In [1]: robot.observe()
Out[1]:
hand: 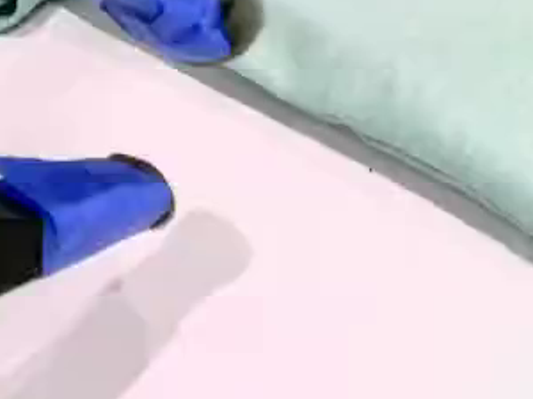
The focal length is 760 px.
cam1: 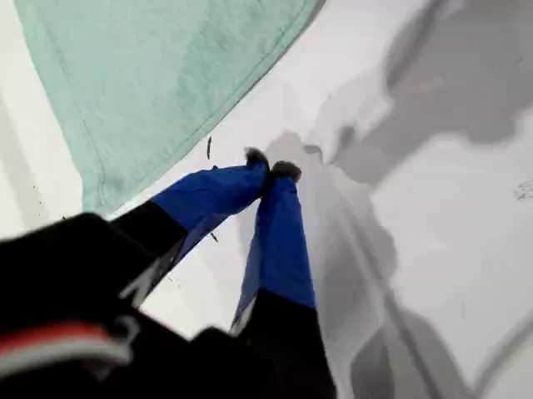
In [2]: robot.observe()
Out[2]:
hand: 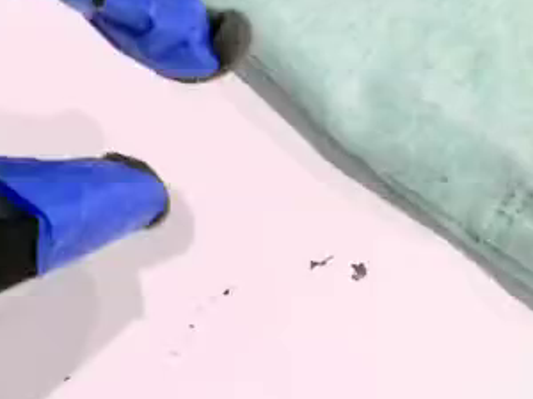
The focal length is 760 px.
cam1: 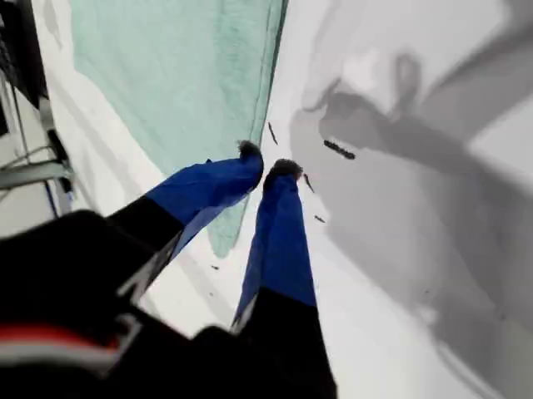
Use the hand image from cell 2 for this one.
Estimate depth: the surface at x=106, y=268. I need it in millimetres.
151 mm
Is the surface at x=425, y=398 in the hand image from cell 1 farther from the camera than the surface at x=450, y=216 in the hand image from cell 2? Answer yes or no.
no
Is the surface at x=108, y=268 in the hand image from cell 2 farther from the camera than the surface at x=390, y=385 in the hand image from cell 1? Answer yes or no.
yes
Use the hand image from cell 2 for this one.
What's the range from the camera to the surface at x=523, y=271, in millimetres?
149 mm
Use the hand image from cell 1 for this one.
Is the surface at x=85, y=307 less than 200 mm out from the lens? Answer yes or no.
yes
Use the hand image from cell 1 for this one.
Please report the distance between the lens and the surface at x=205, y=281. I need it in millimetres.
149 mm
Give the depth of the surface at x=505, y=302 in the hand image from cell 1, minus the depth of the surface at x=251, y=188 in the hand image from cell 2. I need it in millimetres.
-29 mm
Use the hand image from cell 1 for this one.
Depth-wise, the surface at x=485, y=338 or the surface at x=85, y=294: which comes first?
the surface at x=485, y=338
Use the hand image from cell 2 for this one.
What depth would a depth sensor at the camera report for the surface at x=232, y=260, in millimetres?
152 mm
